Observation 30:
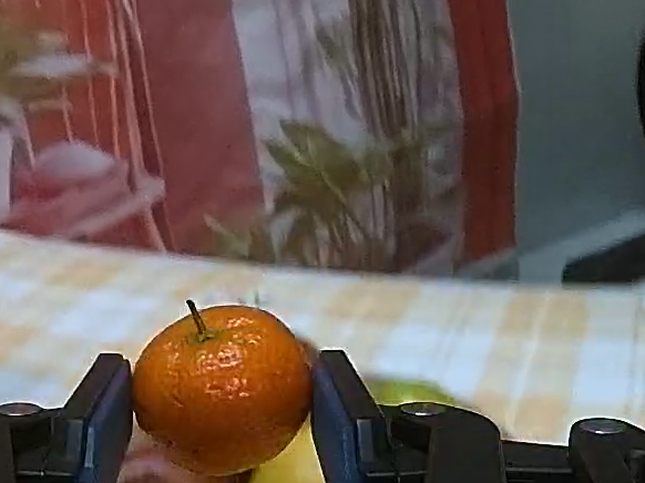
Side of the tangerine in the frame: left.
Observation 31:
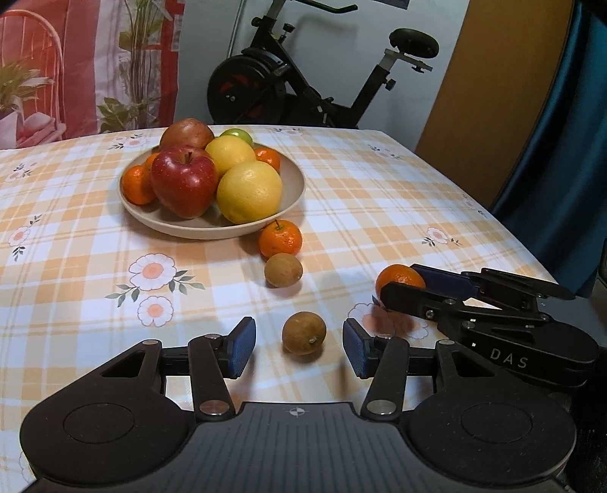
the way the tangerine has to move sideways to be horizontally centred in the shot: left.
